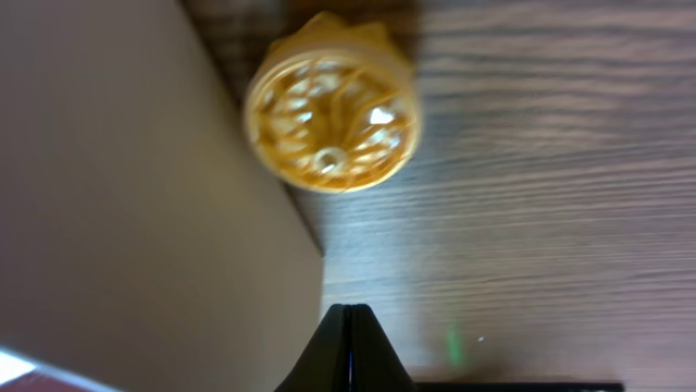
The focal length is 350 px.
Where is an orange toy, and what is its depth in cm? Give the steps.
Pixel: (332, 110)
Edge pixels: (258, 156), (407, 61)
Size in pixels = sqrt((407 - 258)^2 + (156 - 61)^2) = 177 px
Physical size: about 5.1 cm
Depth = focal length * physical size / size in pixels = 350 * 5.1 / 177 = 10.1 cm
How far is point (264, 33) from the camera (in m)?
0.10
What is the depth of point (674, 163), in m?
0.14
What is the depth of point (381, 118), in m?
0.10
